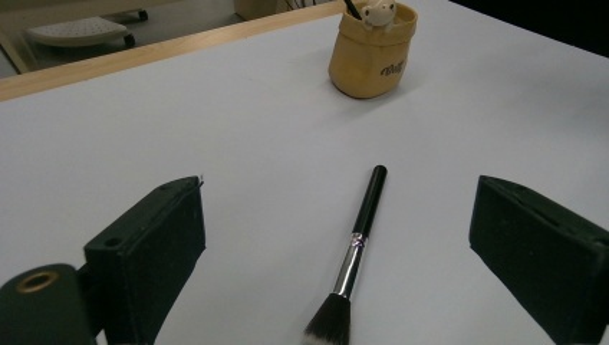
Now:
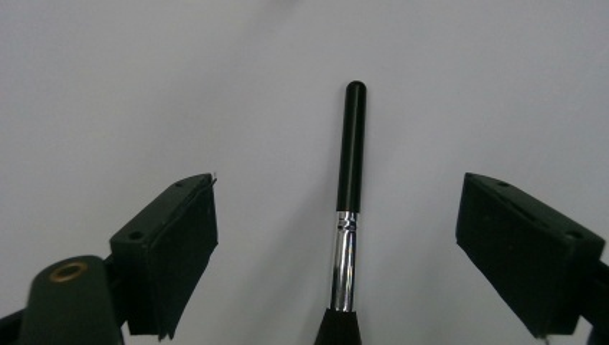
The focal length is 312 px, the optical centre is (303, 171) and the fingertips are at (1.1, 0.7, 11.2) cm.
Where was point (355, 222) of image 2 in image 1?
[363, 242]
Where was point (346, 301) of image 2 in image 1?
[345, 291]
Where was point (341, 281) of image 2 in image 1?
[344, 276]
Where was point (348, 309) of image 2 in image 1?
[345, 296]
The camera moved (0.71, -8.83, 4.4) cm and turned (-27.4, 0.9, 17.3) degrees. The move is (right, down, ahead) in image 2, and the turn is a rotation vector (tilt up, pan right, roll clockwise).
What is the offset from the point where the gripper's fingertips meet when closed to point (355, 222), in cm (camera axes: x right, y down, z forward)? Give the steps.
Match in image 1: (363, 242)
Lens distortion: small
Without the rotation = (363, 242) rotated by (27.4, -0.9, -17.3) degrees = (355, 71)
Shift in y = 71 - 222 = -151 px
Pixels from centre = 71 - 171 = -100 px
Depth = (focal length * move down - pixels from centre * move ahead) / shift = (312 * (-8.83) - (-100) * 4.4) / (-151) = (-2754.96 - (-440)) / (-151) = -2314.96 / (-151) = 15.3 cm
Right of the camera = (x - centre x) * depth / focal length = (355 - 303) * 15.3 / 312 = 2.6 cm
Down from the camera = (y - centre y) * depth / focal length = (222 - 171) * 15.3 / 312 = 2.5 cm
From the fingertips = (right, down, depth) - fingertips = (2.6, 2.5, 15.3) - (1.1, 0.7, 11.2) = (1.5, 1.8, 4.1) cm
Between the fingers? no
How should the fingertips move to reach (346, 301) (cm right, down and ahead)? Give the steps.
Match in image 1: (345, 291)
Lens distortion: small
Without the rotation = (345, 291) rotated by (27.4, -0.9, -17.3) degrees = (348, 122)
Shift in y = 122 - 301 = -179 px
Pixels from centre = 122 - 171 = -49 px
Depth = (focal length * move down - pixels from centre * move ahead) / shift = (312 * (-8.83) - (-49) * 4.4) / (-179) = (-2754.96 - (-215.6)) / (-179) = -2539.36 / (-179) = 14.2 cm
Right of the camera = (x - centre x) * depth / focal length = (346 - 303) * 14.2 / 312 = 2.0 cm
Down from the camera = (y - centre y) * depth / focal length = (301 - 171) * 14.2 / 312 = 5.9 cm
From the fingertips = (right, down, depth) - fingertips = (2.0, 5.9, 14.2) - (1.1, 0.7, 11.2) = (0.9, 5.2, 3.0) cm
Between the fingers? no
